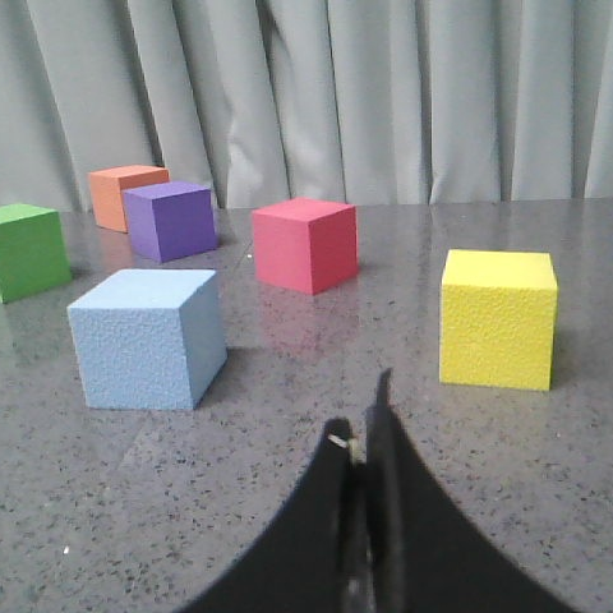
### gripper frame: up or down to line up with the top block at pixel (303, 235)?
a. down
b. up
a. down

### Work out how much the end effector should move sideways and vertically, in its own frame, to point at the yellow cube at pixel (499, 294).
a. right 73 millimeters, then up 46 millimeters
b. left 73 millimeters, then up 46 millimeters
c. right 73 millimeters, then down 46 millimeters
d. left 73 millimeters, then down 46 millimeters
c. right 73 millimeters, then down 46 millimeters

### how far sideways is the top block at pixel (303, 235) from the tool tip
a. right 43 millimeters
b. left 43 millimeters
b. left 43 millimeters

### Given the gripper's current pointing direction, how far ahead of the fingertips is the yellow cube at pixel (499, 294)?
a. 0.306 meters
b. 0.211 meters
b. 0.211 meters

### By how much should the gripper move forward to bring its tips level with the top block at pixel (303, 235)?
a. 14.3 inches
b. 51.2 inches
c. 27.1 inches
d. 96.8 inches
a. 14.3 inches

